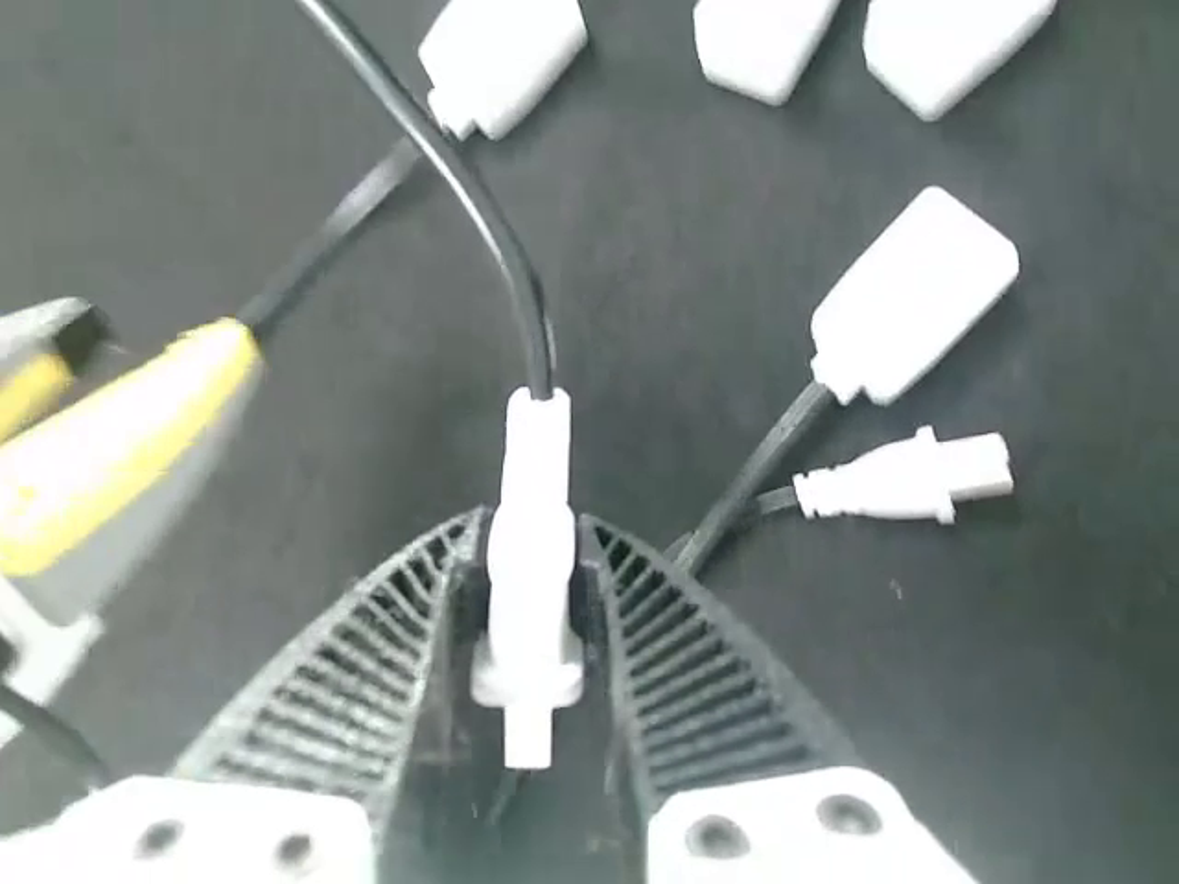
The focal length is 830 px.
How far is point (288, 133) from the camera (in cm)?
29.7
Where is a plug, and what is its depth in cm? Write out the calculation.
Position in the image: (914, 477)
Edge pixels: (901, 517), (905, 440)
Apparent size = sqrt((905 - 901)**2 + (517 - 440)**2) = 77 px
True size ~ 2.1 cm
Distance from the camera = focal length * true size / apparent size = 830 * 2.1 / 77 = 22.6 cm
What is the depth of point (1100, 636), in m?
0.212
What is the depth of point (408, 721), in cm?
8.9
